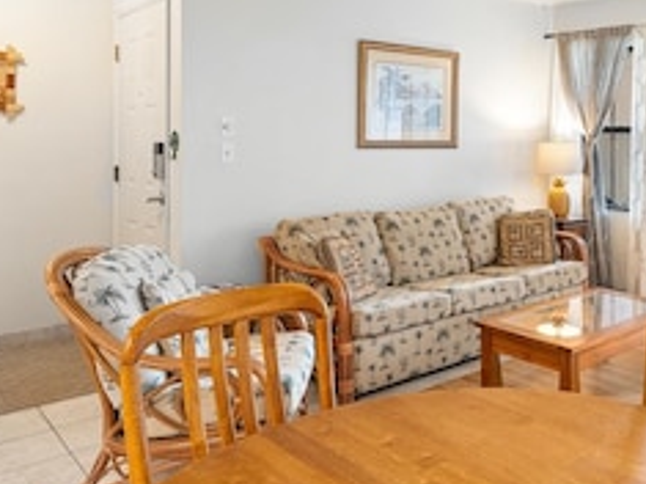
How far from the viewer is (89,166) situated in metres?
5.10

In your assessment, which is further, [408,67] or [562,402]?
[408,67]

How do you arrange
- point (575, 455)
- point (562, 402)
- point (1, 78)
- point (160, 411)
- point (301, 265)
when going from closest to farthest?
1. point (575, 455)
2. point (562, 402)
3. point (160, 411)
4. point (301, 265)
5. point (1, 78)

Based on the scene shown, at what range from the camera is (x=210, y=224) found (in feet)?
14.0

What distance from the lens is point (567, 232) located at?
4972 mm

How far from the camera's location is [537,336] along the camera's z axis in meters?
3.06

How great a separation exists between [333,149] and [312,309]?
2.91 m

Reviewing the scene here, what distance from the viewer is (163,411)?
9.19ft

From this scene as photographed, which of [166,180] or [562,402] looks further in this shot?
[166,180]

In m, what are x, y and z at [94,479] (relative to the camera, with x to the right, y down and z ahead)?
(-0.72, 0.78, 2.86)

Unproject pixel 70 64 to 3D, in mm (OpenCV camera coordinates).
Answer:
(-1516, -1161, 4954)

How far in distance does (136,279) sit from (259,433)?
5.18 feet

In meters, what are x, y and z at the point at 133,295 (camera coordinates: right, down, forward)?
(-0.64, 0.17, 2.92)

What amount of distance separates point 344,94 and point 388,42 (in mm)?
507

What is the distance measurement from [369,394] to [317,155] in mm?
1557

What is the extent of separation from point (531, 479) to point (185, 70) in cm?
335

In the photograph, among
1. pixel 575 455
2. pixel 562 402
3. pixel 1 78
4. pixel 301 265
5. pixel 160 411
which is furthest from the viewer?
pixel 1 78

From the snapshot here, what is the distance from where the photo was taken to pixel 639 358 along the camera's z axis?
397 centimetres

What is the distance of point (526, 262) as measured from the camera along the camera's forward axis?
4.70 metres

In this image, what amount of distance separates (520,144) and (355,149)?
160cm

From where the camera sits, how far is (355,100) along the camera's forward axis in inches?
183

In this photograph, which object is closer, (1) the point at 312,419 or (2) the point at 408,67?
(1) the point at 312,419

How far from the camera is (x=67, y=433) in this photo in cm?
362
